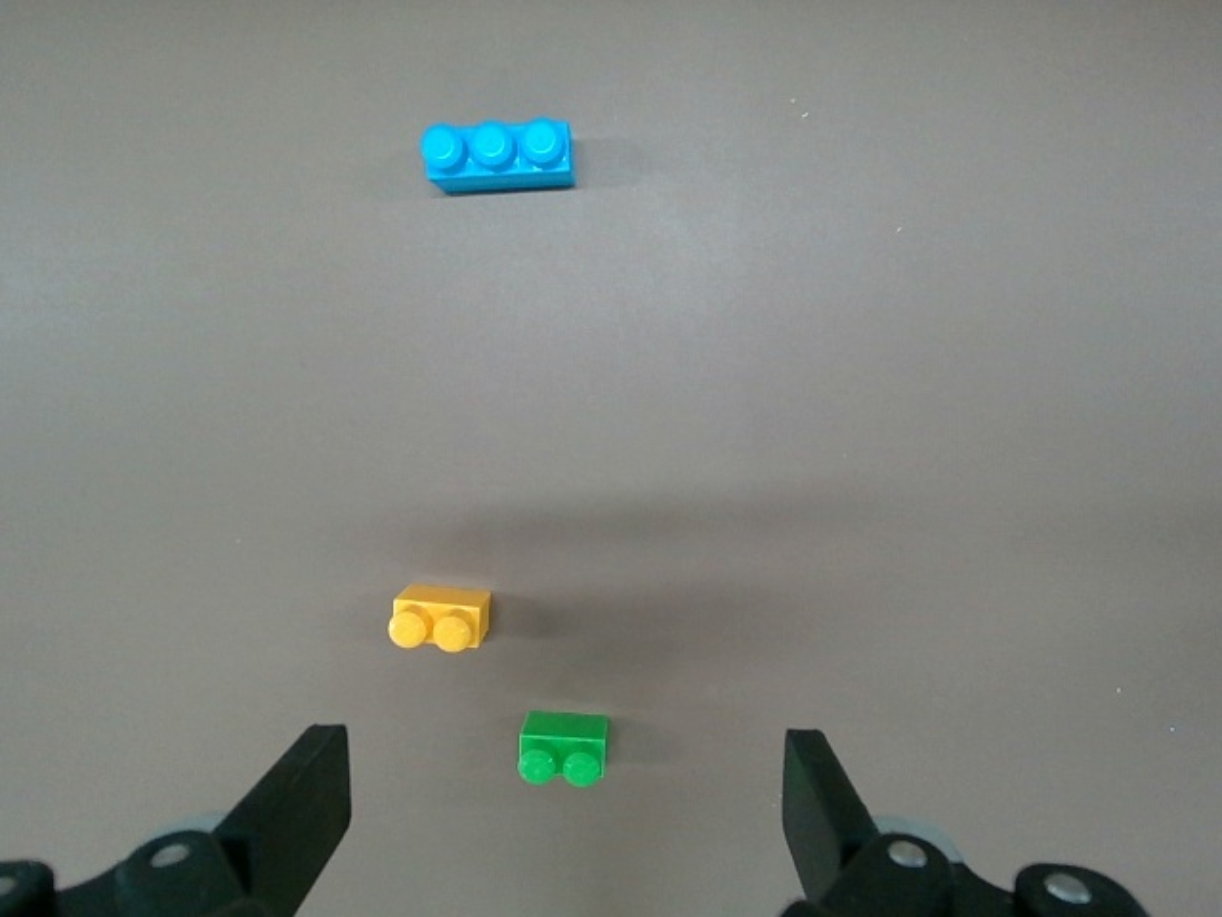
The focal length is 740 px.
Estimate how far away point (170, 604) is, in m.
0.566
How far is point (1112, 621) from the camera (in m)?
0.545
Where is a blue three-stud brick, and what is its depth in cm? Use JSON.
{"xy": [489, 157], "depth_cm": 46.0}
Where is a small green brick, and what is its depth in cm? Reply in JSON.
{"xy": [558, 744], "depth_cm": 53.3}
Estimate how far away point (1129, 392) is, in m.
0.520
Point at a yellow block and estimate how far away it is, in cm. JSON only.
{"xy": [443, 616], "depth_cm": 51.6}
